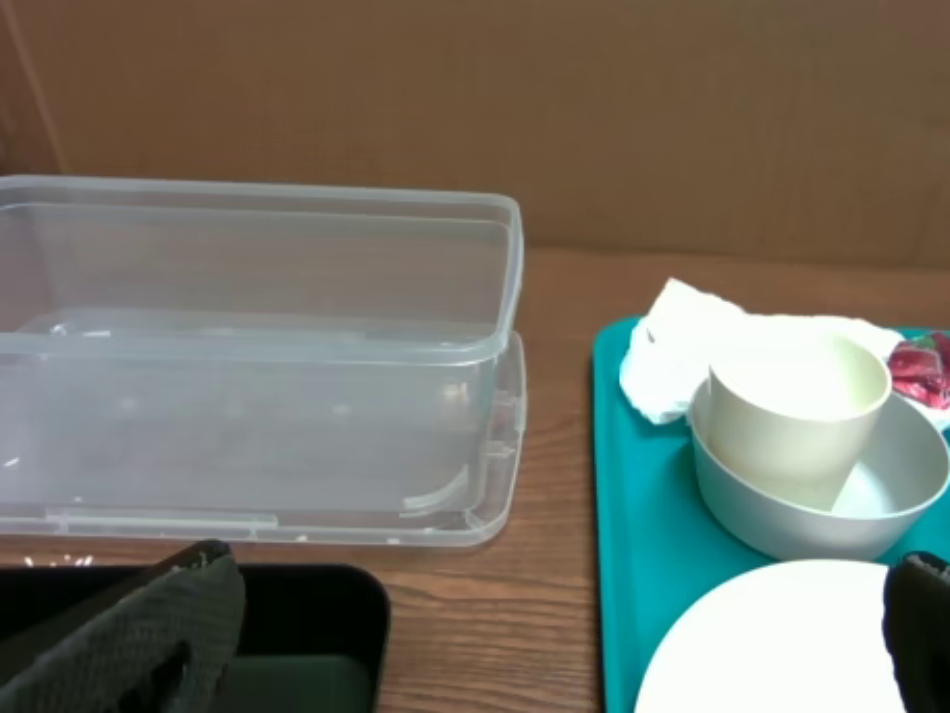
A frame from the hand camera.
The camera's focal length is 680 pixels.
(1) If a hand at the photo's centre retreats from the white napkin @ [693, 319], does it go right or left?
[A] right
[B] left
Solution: [B]
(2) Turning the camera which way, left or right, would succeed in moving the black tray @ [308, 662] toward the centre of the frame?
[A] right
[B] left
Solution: [B]
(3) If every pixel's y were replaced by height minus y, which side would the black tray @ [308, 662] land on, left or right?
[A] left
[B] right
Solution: [A]
